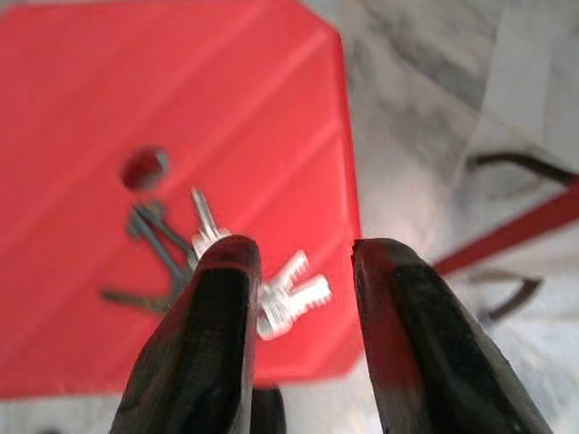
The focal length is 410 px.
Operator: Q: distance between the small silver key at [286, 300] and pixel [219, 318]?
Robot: 18.3 centimetres
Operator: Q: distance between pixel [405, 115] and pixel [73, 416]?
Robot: 75.2 centimetres
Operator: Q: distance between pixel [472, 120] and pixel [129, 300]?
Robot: 70.9 centimetres
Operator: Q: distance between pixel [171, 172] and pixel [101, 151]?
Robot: 4.9 centimetres
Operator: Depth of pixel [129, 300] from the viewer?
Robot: 24.3 centimetres
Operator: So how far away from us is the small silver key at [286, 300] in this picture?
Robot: 24.3 centimetres
